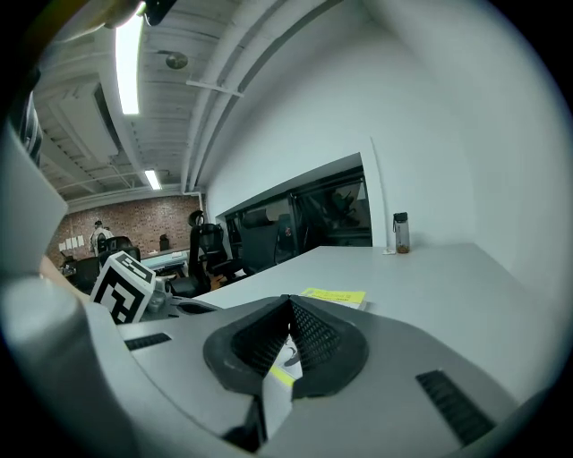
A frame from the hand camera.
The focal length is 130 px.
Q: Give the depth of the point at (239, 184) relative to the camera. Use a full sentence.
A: From the viewpoint of this photo, the point at (239, 184) is 195 cm away.
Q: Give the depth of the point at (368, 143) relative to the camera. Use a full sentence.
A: From the viewpoint of this photo, the point at (368, 143) is 68 cm away.
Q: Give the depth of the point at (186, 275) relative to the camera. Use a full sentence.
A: From the viewpoint of this photo, the point at (186, 275) is 142 cm away.
